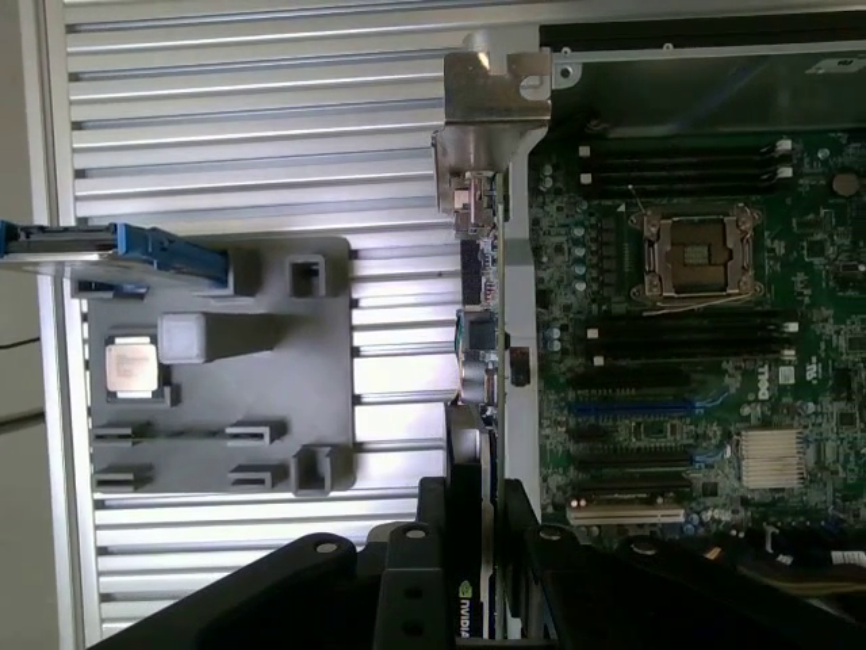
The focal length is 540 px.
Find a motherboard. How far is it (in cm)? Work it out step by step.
Location: (701, 260)
Opposite edges: (696, 137), (711, 532)
Span in pixels = √((711 - 696)² + (532 - 137)²) = 395 px
Real span ≈ 30.4 cm
Distance from the camera = focal length × real span / span in pixels = 540 × 30.4 / 395 = 41.6 cm
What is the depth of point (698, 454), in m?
0.410
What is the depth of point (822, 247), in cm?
40.5
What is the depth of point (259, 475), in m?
0.413
